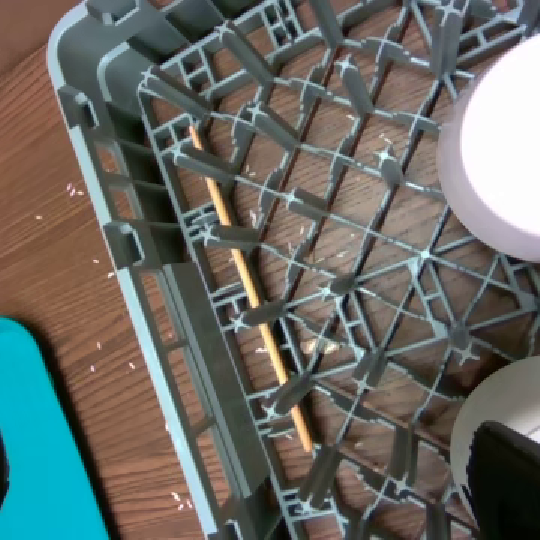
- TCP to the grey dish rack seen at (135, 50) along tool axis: 30 centimeters
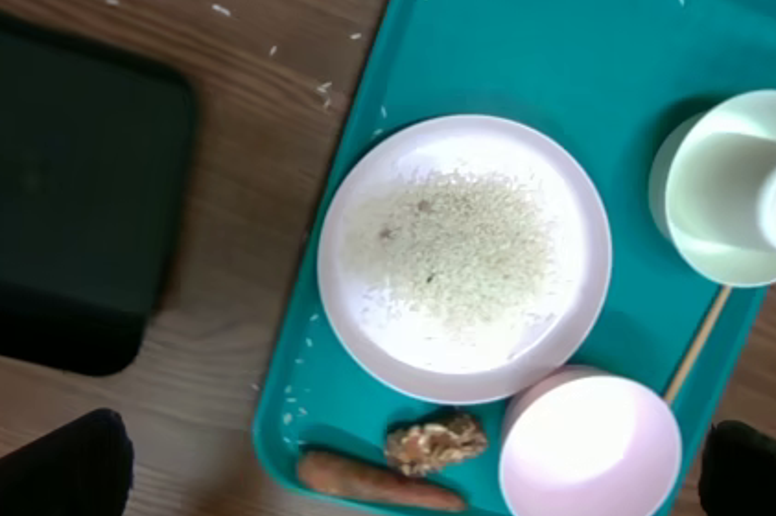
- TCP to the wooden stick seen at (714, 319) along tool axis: 28 centimeters
